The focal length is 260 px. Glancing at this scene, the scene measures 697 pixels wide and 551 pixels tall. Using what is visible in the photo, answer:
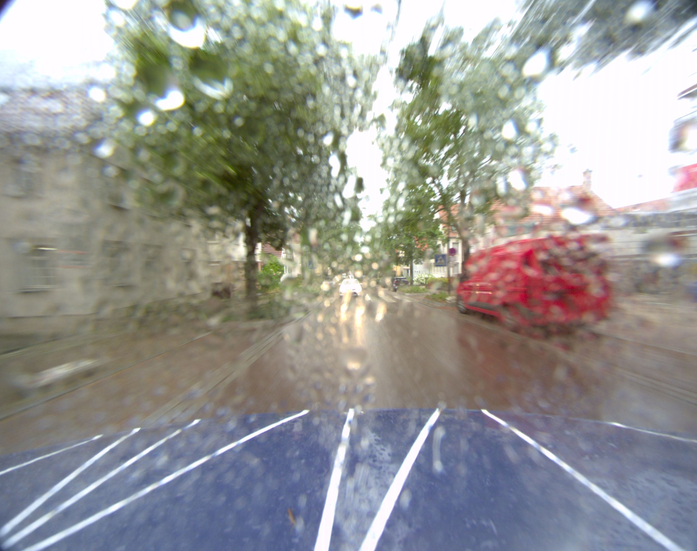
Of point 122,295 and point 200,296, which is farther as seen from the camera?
point 200,296

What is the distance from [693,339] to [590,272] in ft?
8.91

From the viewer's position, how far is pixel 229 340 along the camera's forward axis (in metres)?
7.16

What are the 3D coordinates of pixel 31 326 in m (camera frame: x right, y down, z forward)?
(-8.92, 1.46, 7.41)

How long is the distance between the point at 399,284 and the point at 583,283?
2072cm

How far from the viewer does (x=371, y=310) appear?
1344 centimetres

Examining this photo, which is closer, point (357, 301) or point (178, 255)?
point (178, 255)

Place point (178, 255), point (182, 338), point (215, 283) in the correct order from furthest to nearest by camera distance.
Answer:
point (215, 283), point (178, 255), point (182, 338)

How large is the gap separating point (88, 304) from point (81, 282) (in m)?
0.64

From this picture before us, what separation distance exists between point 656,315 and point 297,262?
47663 mm

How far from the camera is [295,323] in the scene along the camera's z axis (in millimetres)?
9357

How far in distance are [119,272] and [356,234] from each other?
3772cm

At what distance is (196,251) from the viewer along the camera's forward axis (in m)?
13.3

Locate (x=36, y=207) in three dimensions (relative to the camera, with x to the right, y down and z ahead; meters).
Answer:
(-8.54, -1.85, 7.26)

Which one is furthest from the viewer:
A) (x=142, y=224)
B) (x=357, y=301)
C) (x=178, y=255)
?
(x=357, y=301)

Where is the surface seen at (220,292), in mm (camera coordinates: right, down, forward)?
(-8659, 1151, 17610)

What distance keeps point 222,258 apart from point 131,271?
27.5 ft

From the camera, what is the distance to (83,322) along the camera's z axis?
7466 millimetres

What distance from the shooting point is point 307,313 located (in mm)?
12054

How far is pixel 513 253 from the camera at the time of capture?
665 cm

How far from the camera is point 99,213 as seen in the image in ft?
26.2

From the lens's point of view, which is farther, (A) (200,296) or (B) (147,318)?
(A) (200,296)

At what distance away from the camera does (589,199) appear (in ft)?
74.6
